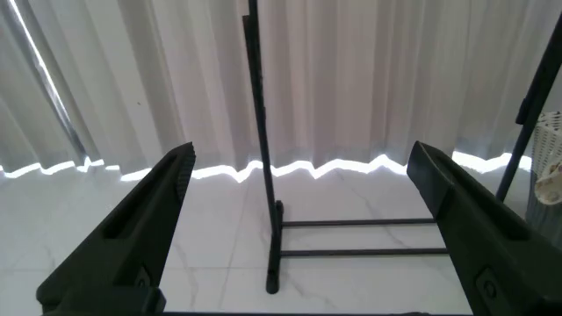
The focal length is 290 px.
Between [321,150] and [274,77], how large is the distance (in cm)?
42.0

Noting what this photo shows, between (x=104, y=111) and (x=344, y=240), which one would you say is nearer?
(x=344, y=240)

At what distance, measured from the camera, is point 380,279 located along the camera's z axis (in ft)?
2.874

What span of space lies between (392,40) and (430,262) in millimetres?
868

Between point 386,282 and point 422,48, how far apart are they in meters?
0.924

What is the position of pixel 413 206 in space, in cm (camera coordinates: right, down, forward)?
(53.0, 19.3, 113.1)

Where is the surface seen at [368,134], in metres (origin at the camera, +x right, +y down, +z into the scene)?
(0.422, -0.111, 1.359)

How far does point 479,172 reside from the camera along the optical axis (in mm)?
1289

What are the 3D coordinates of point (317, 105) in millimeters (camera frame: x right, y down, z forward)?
(171, -235, 1287)

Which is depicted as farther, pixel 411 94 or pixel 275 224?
pixel 411 94

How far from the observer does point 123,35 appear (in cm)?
118.1

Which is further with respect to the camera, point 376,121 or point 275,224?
point 376,121

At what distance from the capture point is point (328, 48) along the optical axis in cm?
117.6

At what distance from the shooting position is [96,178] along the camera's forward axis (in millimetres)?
1408

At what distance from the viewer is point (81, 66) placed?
1.265 metres

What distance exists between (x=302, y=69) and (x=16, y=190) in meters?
1.471

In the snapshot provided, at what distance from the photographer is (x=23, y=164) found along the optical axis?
1.531 meters

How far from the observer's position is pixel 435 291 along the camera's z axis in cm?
82.8

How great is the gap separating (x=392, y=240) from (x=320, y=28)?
85.5 cm

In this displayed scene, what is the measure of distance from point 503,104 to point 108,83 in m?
1.795

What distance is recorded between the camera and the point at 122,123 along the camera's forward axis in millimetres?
1421
